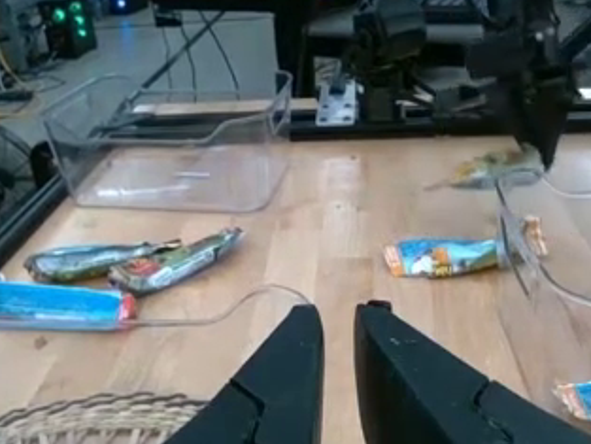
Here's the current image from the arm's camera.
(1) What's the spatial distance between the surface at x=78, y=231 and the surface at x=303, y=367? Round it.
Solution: 60 centimetres
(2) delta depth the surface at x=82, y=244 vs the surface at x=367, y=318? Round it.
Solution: 51 centimetres
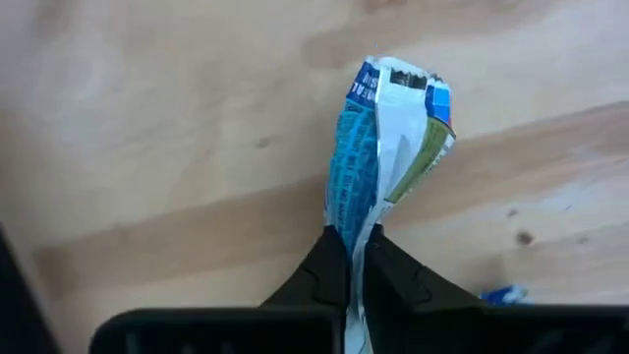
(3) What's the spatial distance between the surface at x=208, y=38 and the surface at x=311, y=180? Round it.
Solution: 8 centimetres
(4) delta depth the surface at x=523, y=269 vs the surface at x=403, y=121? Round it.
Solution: 7 centimetres
